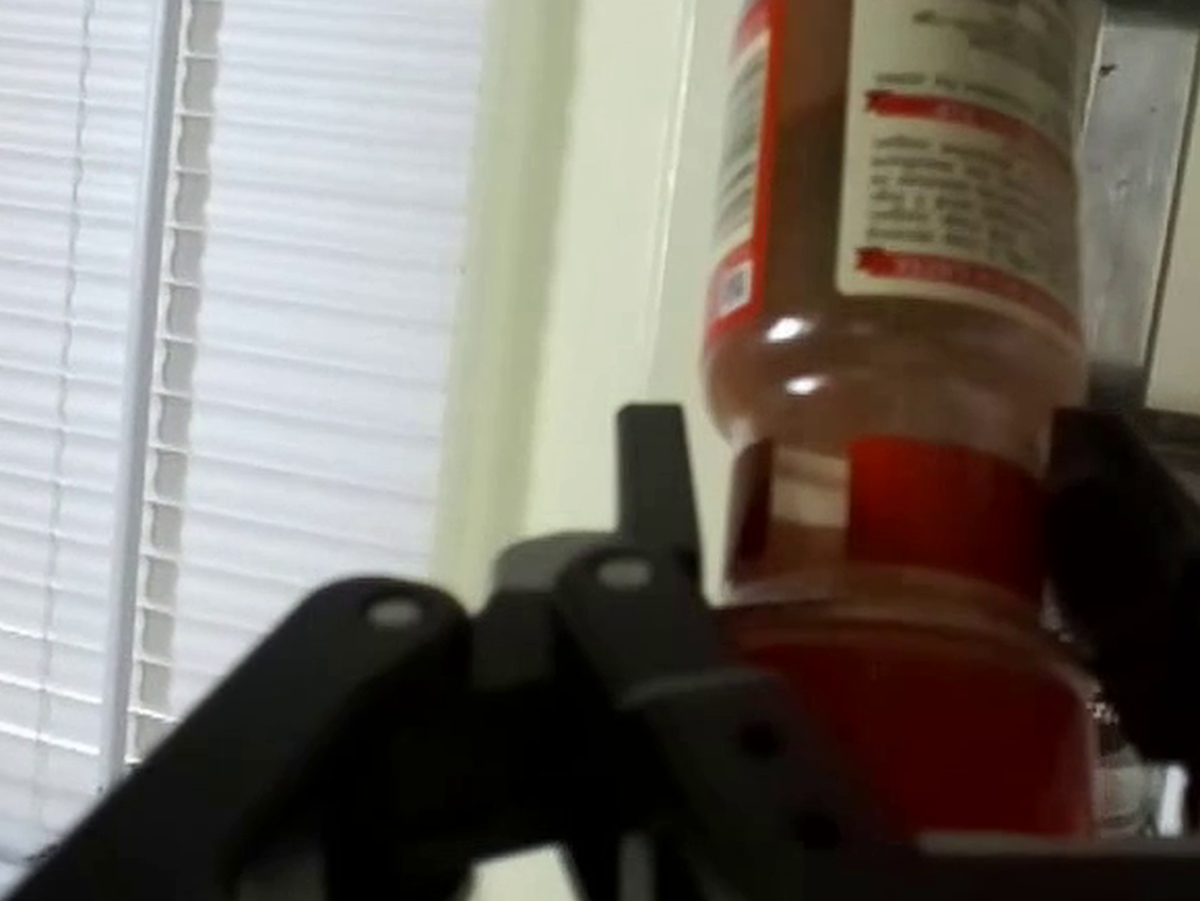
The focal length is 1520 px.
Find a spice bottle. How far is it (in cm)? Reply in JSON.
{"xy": [889, 352], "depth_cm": 15.4}
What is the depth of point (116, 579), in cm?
58.3
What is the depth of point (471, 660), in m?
0.120
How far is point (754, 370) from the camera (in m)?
0.160
